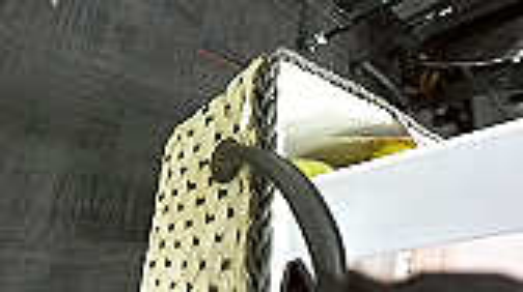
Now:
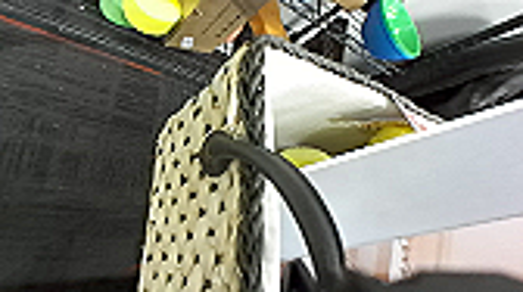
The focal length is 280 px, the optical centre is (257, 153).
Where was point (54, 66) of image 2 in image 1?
[93, 14]
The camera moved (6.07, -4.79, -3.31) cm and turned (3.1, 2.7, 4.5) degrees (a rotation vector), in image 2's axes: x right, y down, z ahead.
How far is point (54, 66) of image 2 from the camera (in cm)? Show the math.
In image 1: (93, 14)
Lens distortion: small
Without the rotation = (93, 14) rotated by (-3.1, -2.7, -4.5) degrees = (69, 42)
Shift in y = 42 − 66 = -24 px
Pixels from centre = 42 − 153 = -111 px
Depth = (focal length × move down − pixels from centre × move ahead) / shift = (280 × (-4.79) − (-111) × (-3.31)) / (-24) = (-1341.2 − 367.41) / (-24) = -1708.61 / (-24) = 71.2 cm
